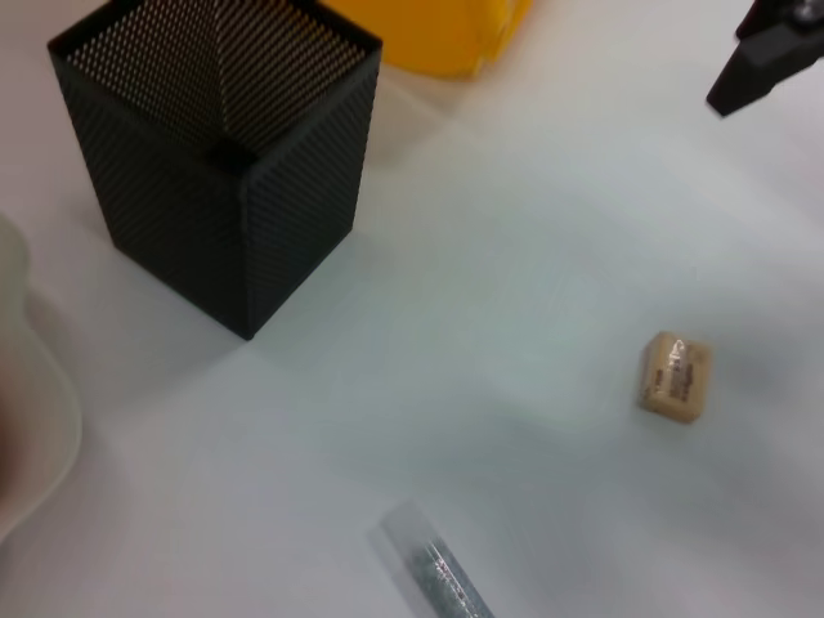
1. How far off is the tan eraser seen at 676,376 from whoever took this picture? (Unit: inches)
12.6 in.
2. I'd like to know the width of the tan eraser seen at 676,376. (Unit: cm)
2.6 cm.
